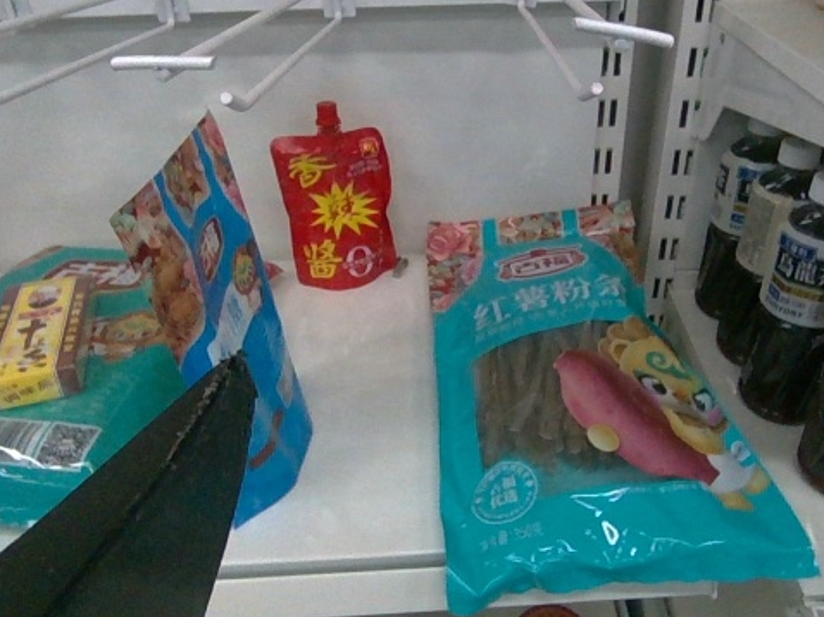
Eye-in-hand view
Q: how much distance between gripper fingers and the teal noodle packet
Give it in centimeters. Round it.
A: 35 cm.
